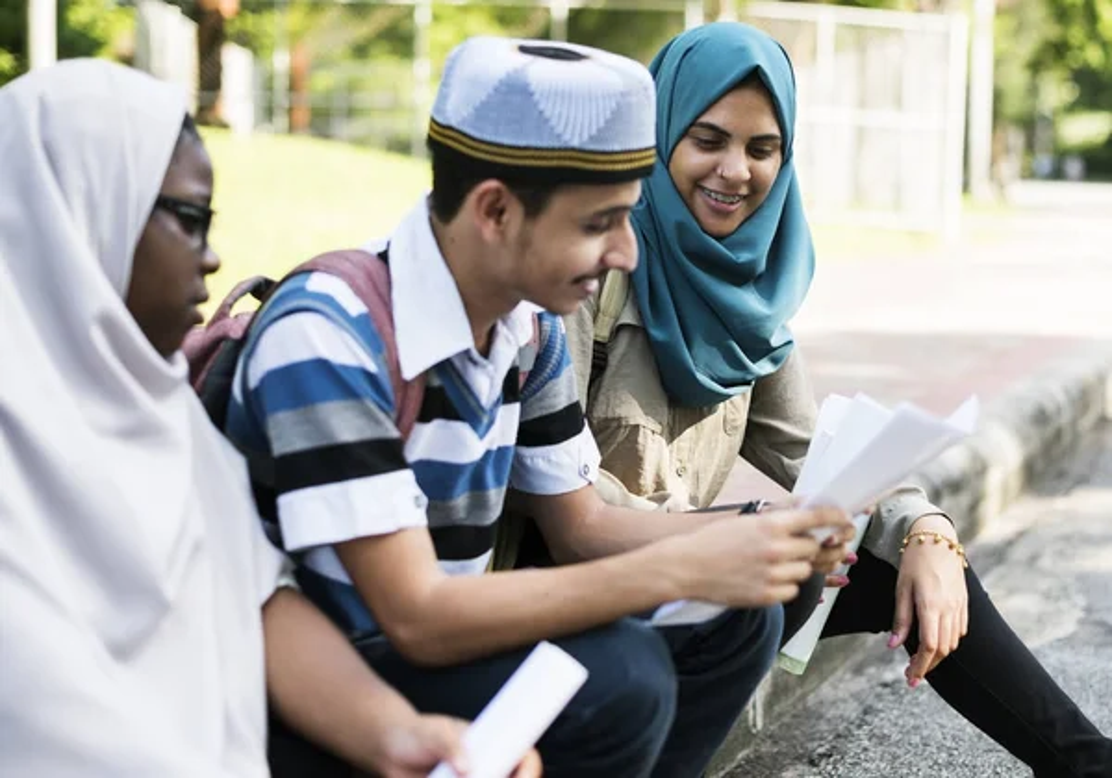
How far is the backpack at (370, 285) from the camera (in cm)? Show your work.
Edges: (188, 376), (424, 376)
True size ≈ 28.8 cm
Apparent size = 424 − 188 = 236 px
Focal length ≈ 1750 px
Distance from the camera = focal length × true size ÷ apparent size = 1750 × 28.8 ÷ 236 = 213.6 cm
